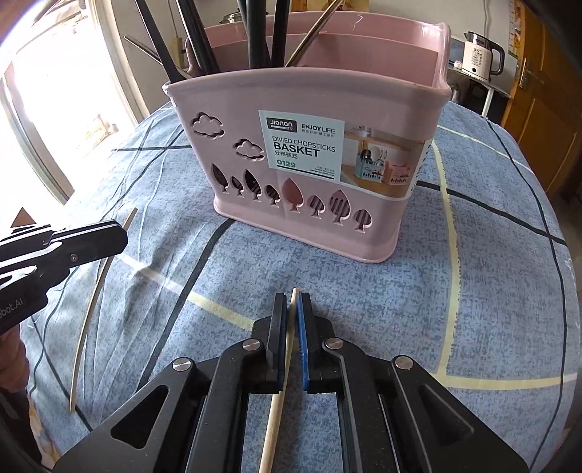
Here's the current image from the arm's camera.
pixel (280, 321) camera distance = 9.5 centimetres
direct distance pixel (165, 177)–pixel (320, 203) = 18.5 centimetres
farther from lens, pixel (165, 177) or pixel (320, 203) = pixel (165, 177)
pixel (203, 153) z distance from camera = 12.9 centimetres
